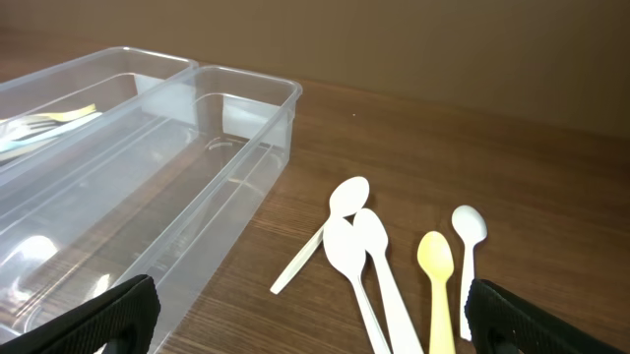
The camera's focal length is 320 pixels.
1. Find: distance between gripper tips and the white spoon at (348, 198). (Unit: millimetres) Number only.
255
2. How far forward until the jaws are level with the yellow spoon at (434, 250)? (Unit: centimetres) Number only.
17.2
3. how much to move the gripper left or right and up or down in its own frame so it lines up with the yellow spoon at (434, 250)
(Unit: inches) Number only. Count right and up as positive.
4.5, -4.6
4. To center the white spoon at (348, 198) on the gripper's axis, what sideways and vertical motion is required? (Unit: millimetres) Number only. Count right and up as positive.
38, -95
